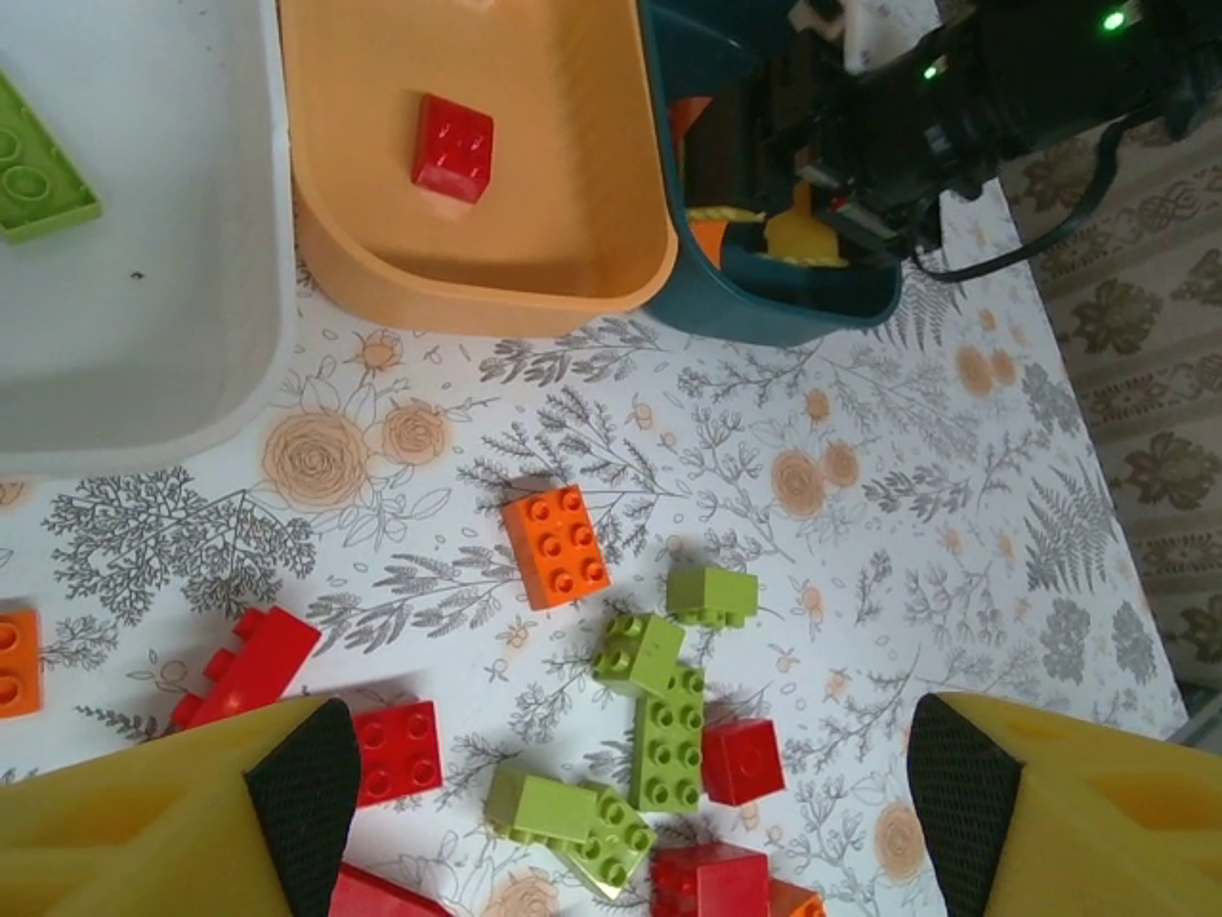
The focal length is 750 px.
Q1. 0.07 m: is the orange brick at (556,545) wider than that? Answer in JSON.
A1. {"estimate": false}

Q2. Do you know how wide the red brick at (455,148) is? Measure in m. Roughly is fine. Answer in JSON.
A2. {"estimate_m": 0.03}

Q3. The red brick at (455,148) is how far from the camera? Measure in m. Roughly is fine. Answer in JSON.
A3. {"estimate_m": 0.34}

